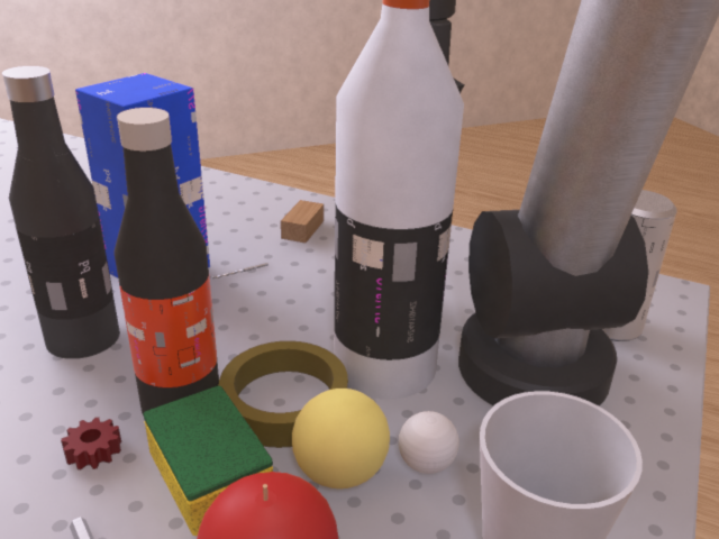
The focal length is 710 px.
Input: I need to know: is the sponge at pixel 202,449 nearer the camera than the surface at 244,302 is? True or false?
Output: true
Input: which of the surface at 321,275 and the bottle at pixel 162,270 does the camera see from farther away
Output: the surface at 321,275
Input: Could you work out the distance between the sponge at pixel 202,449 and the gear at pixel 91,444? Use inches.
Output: 3.6in
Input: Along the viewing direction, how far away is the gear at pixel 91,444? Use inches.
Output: 19.8in
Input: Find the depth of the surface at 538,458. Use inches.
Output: 17.6in
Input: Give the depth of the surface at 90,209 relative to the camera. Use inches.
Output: 22.1in
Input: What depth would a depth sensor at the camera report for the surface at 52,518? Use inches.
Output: 18.4in
